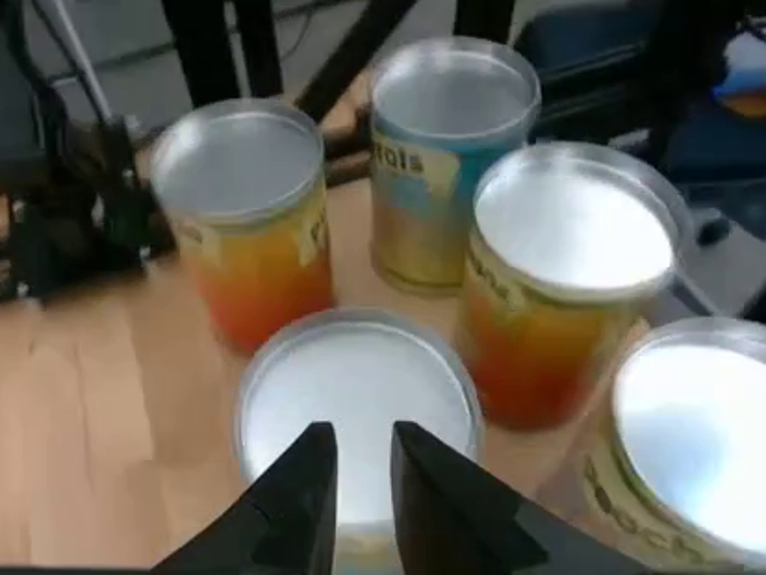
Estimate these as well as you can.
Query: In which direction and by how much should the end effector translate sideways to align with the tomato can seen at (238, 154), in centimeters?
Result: Left by 3.6 cm
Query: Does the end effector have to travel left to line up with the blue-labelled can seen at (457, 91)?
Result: No
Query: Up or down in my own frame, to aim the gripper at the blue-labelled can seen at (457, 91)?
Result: Up
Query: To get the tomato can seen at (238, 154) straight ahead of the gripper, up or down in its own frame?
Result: Up
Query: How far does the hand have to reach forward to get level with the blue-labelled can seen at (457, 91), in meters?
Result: 0.169 m
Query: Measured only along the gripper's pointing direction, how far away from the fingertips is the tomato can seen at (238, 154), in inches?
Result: 5.8 in
